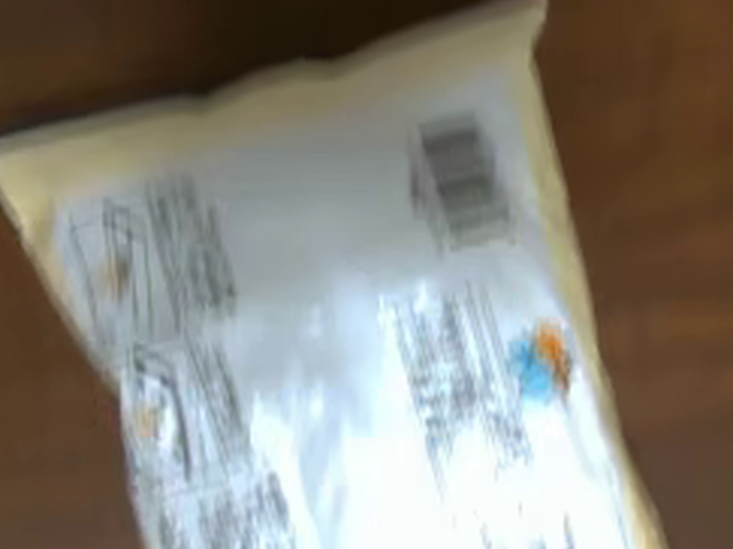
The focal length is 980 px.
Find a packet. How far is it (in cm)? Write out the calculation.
Position in the image: (300, 242)
Edges: (143, 535), (615, 421)
Size in pixels = sqrt((615 - 143)^2 + (535 - 421)^2) = 486 px
Actual size: about 10.5 cm
Depth = focal length * actual size / size in pixels = 980 * 10.5 / 486 = 21.2 cm
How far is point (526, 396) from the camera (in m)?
0.213
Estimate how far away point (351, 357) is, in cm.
21.0
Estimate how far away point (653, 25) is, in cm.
25.9
